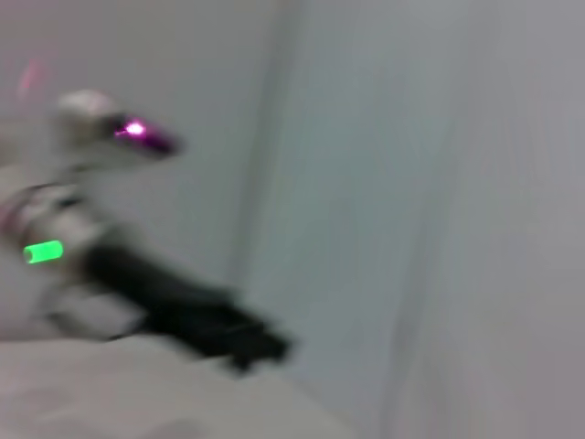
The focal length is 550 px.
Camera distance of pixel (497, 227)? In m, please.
0.555
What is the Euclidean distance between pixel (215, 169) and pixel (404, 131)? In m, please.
0.326
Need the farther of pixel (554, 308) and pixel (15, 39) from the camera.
pixel (15, 39)
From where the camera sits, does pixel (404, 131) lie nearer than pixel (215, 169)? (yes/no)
yes
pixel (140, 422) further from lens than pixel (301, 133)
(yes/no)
no
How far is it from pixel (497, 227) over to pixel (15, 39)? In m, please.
0.615
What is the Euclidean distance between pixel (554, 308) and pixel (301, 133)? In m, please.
0.488
